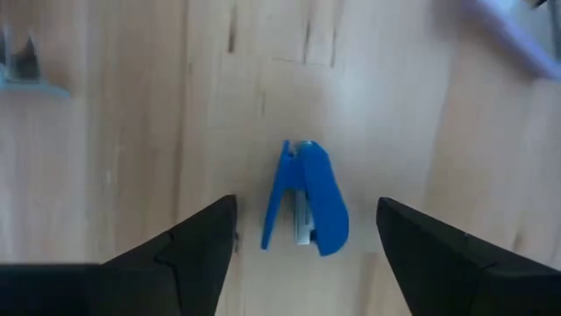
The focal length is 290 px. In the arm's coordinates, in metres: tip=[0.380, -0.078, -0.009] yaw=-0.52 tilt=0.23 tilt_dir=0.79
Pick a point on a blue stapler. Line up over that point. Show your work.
Blue stapler: pixel (306, 197)
Where the gripper would land: (308, 208)
Error right in the picture ≈ -0.003 m
Error up in the picture ≈ 0.007 m
Picture right, in the arm's axes = (cos(yaw), sin(yaw)) = (cos(-0.52), sin(-0.52)) = (0.868, -0.497)
Picture up, in the arm's axes = (-sin(yaw), cos(yaw)) = (0.497, 0.868)
Move = error right × picture right + error up × picture up = -0.003 × (0.868, -0.497) + 0.007 × (0.497, 0.868) = (0.001, 0.008) m
Target = tip + move = (0.380, -0.078) + (0.001, 0.008) = (0.381, -0.070) m
Length of the move = √(0.001² + 0.008²) = 0.008 m
Lined up before the move (within 0.02 m)? 0.008 < 0.02, so yes
